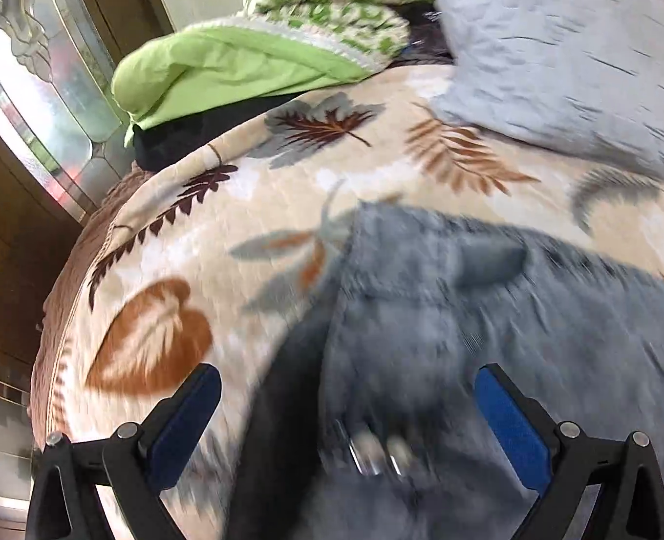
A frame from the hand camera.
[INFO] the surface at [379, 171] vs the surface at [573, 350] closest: The surface at [573, 350].
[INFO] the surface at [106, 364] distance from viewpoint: 21.8 centimetres.
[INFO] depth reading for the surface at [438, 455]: 13.0 centimetres.
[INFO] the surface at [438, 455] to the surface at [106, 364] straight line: 29.0 centimetres.
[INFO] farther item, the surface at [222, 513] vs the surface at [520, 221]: The surface at [520, 221].
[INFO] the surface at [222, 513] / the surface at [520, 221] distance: 34.5 centimetres.
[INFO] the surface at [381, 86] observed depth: 36.2 centimetres.
